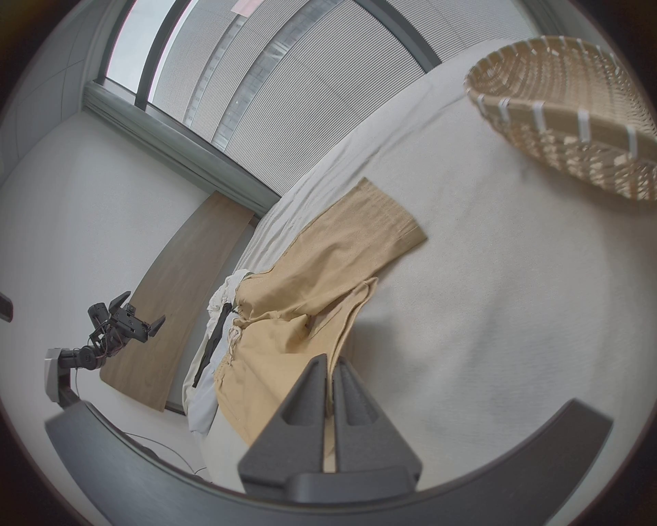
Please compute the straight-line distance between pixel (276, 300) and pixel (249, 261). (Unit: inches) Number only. 24.9
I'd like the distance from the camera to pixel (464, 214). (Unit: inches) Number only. 5.6
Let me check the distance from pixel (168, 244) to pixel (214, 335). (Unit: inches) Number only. 31.2
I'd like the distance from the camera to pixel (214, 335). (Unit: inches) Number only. 21.5
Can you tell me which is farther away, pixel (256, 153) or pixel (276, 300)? pixel (256, 153)
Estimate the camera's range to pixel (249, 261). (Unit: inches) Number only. 33.3
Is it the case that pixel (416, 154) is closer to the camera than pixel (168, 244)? Yes.
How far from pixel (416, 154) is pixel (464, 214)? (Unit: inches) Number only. 7.0
